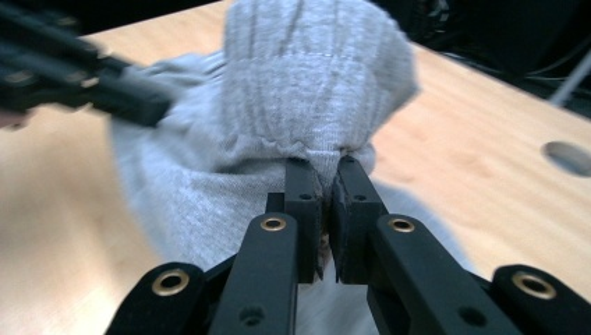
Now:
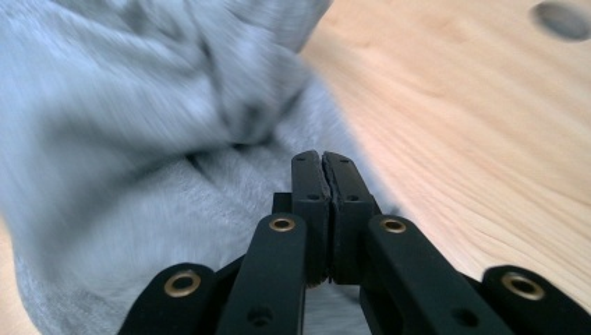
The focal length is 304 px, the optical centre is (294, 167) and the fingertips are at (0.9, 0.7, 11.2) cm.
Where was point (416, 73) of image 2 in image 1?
[454, 205]
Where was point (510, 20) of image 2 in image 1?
[527, 157]
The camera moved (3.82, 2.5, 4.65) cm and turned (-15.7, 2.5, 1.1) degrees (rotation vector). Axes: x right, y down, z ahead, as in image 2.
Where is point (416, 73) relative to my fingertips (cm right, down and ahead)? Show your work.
Same point in image 1: (454, 205)
Lens distortion: small
Without the rotation = (454, 205) rotated by (15.7, -2.5, -1.1) degrees = (438, 118)
Parallax in y = 118 − 73 = 45 px
Pixels from centre = 118 − 167 = -49 px
Depth = (focal length × move down − pixels from centre × move ahead) ÷ parallax = (304 × 2.5 − (-49) × 4.65) ÷ 45 = (760 − (-227.85)) ÷ 45 = 987.85 ÷ 45 = 22.0 cm
Right of the camera = (x − centre x) × depth ÷ focal length = (416 − 294) × 22.0 ÷ 304 = 8.8 cm
Down from the camera = (y − centre y) × depth ÷ focal length = (73 − 167) × 22.0 ÷ 304 = -6.8 cm
Offset = (right, down, depth) − fingertips = (8.8, -6.8, 22.0) − (0.9, 0.7, 11.2) = (7.9, -7.5, 10.8) cm
Would the fingertips close on that exact spot? no
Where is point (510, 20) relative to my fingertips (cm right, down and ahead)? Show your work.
Same point in image 1: (527, 157)
Lens distortion: small
Without the rotation = (527, 157) rotated by (15.7, -2.5, -1.1) degrees = (516, 68)
Parallax in y = 68 − 20 = 48 px
Pixels from centre = 68 − 167 = -99 px
Depth = (focal length × move down − pixels from centre × move ahead) ÷ parallax = (304 × 2.5 − (-99) × 4.65) ÷ 48 = (760 − (-460.35)) ÷ 48 = 1220.35 ÷ 48 = 25.4 cm
Right of the camera ≈ 18.2 cm
Down from the camera ≈ -12.4 cm
Offset = (right, down, depth) − fingertips = (18.2, -12.4, 25.4) − (0.9, 0.7, 11.2) = (17.3, -13.1, 14.2) cm
Would the fingertips close on that exact spot? no
